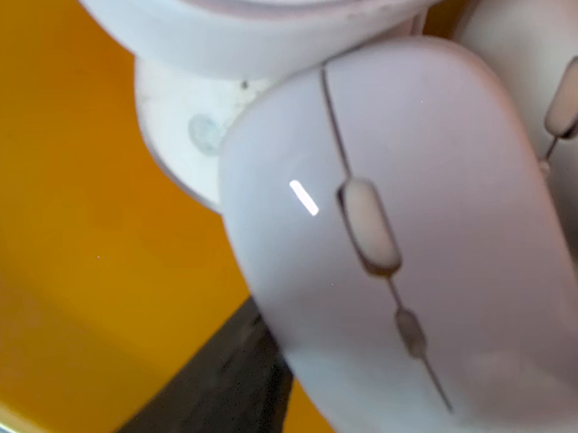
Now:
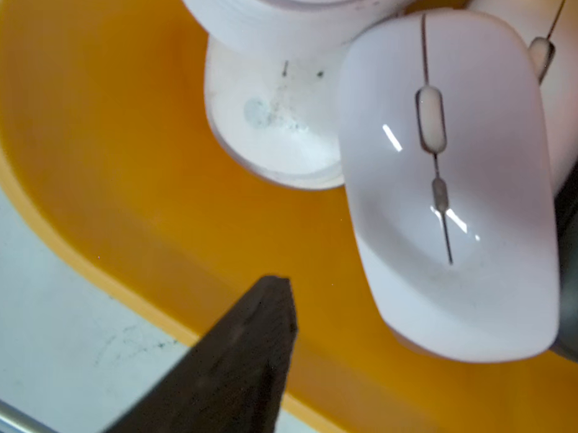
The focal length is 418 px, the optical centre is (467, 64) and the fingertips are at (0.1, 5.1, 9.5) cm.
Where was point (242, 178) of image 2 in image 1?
[191, 209]
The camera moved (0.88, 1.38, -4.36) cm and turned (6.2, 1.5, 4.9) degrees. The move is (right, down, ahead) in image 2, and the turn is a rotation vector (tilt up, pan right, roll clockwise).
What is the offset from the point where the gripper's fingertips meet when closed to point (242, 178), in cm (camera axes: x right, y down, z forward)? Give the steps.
Same point in image 1: (191, 209)
Lens distortion: small
With the camera's turn undone = (191, 209) rotated by (-6.2, -1.5, -4.9) degrees = (177, 291)
Parallax in y = 291 - 178 = 113 px
Pixels from centre = 291 - 64 = 227 px
Depth = (focal length · move down - pixels from centre · move ahead) / parallax = (418 · 1.38 - 227 · (-4.36)) / 113 = (576.84 - (-989.72)) / 113 = 1566.56 / 113 = 13.9 cm
Right of the camera ≈ -7.5 cm
Down from the camera ≈ 3.5 cm
Offset = (right, down, depth) - fingertips = (-7.5, 3.5, 13.9) - (0.1, 5.1, 9.5) = (-7.6, -1.6, 4.4) cm
Is that point where the fingertips would close? no
